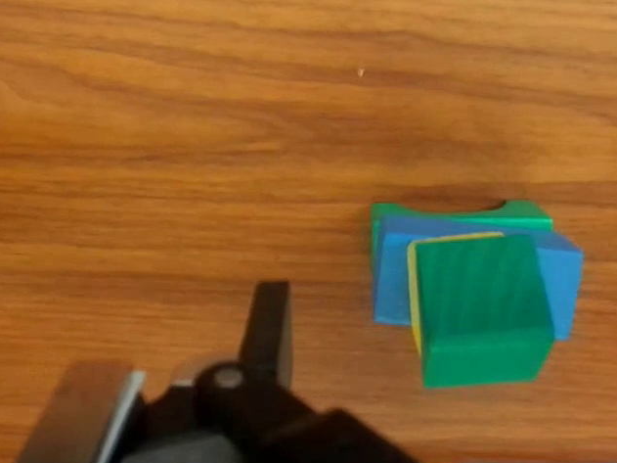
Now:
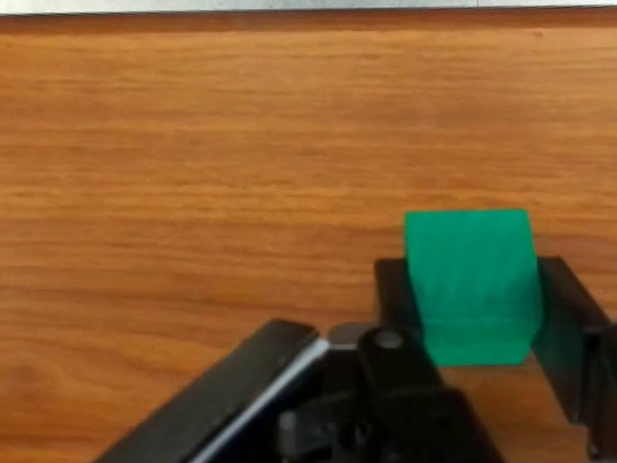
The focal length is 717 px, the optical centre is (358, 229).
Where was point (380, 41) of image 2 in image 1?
out of view
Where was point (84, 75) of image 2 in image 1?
out of view
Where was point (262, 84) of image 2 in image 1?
out of view
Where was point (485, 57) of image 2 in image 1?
out of view
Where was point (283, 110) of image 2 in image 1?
out of view
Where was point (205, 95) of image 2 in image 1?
out of view
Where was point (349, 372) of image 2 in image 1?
on the gripper
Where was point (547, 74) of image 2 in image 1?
out of view
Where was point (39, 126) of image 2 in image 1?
out of view
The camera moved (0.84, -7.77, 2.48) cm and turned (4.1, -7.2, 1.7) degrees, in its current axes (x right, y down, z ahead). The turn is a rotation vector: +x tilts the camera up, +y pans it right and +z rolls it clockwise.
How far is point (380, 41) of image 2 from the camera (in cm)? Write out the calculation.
Same point in image 1: out of view, so can't triangulate
Depth by eye ≈ 21.7 cm
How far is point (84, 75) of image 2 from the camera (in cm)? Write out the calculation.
Same point in image 1: out of view, so can't triangulate
Depth by eye ≈ 23.0 cm
